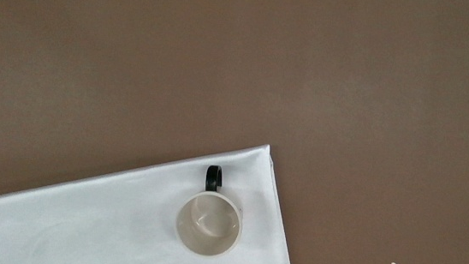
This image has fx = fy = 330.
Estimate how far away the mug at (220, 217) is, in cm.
53.6
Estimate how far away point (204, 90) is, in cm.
53.3
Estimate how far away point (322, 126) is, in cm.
53.8
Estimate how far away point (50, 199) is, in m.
0.54
